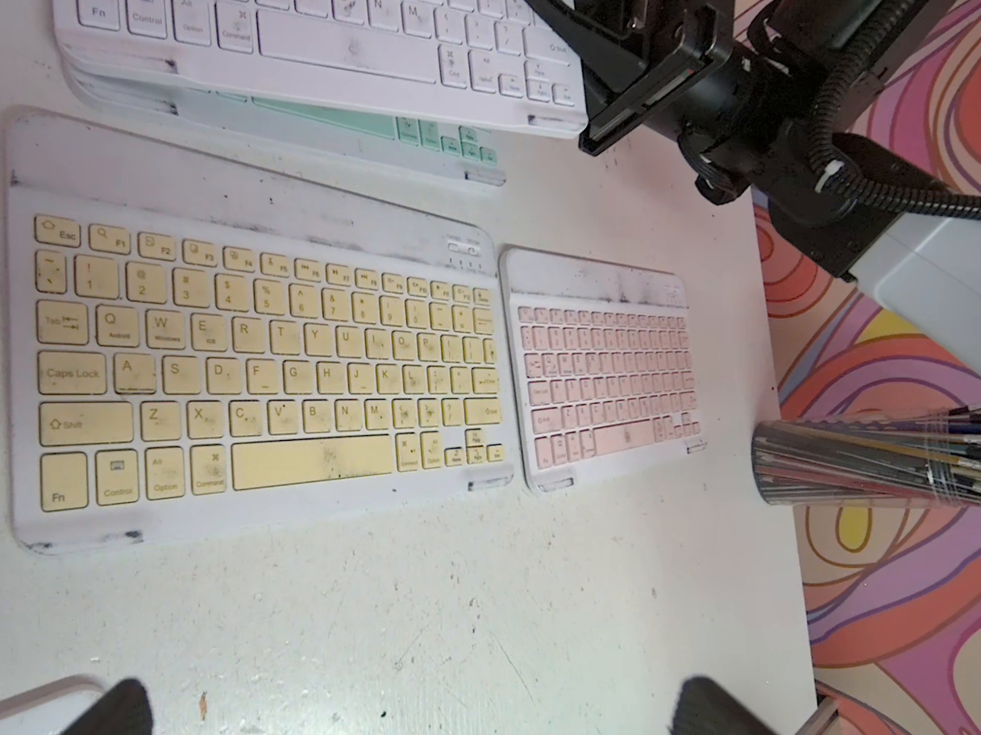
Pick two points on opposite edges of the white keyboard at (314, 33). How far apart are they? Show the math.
Physical span ≈ 23.6 cm
Edge pixels: (56, 33), (553, 33)
Apparent span = 553 - 56 = 497 px
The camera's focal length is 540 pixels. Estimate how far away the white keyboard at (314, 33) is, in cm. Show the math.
Depth = focal length * physical span / apparent span = 540 * 23.6 / 497 = 25.6 cm
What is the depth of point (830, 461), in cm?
51.0
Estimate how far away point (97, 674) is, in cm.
19.2
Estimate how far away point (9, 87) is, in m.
0.19
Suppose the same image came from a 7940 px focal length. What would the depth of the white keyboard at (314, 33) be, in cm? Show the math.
Depth = focal length * physical span / apparent span = 7940 * 23.6 / 497 = 377.0 cm
